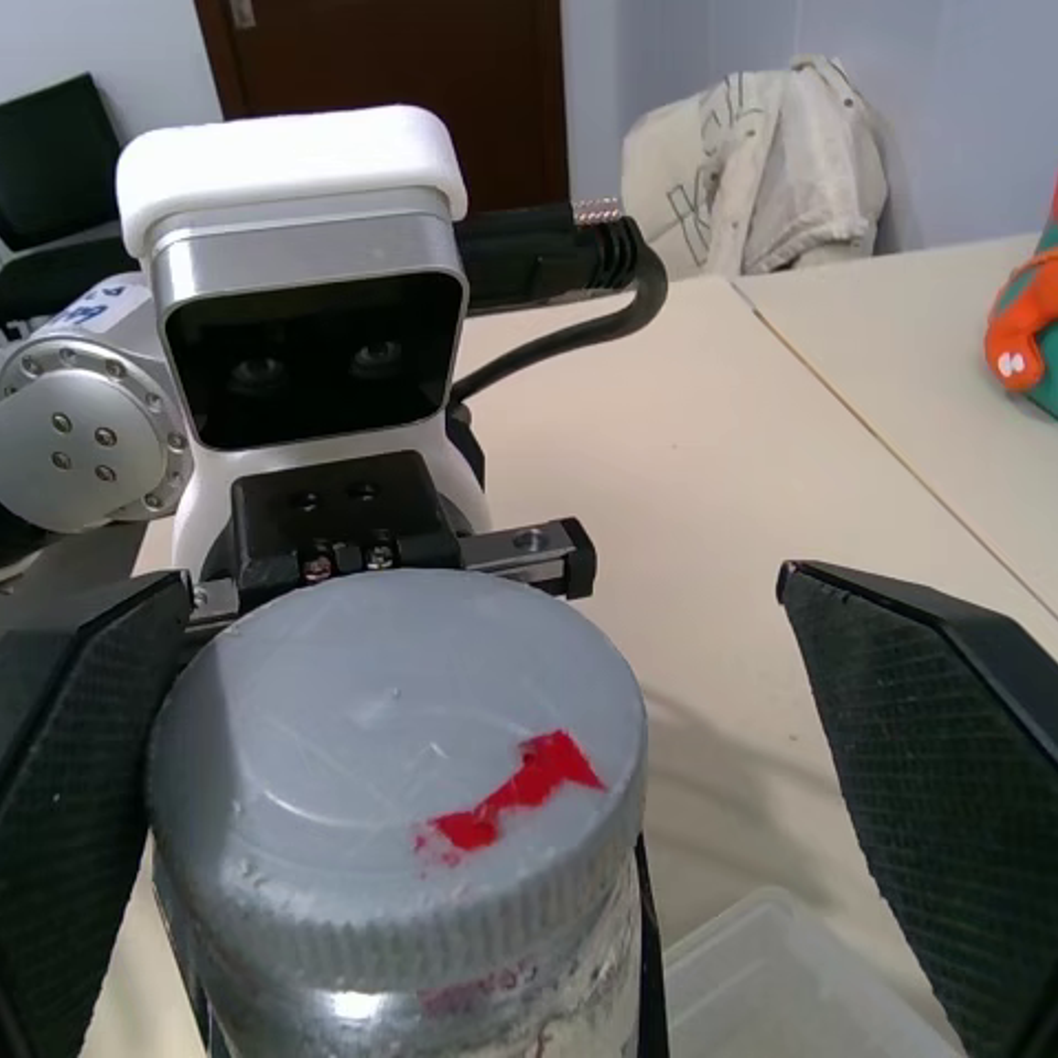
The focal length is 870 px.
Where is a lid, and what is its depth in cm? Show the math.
Location: (400, 761)
Edge pixels: (150, 780), (642, 780)
Size in the image = 642 - 150 = 492 px
True size ≈ 4.5 cm
Depth = focal length × true size / size in the image = 870 × 4.5 / 492 = 8.0 cm
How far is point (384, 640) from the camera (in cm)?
8.9
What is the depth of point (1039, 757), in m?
0.061
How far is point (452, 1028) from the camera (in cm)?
7.0
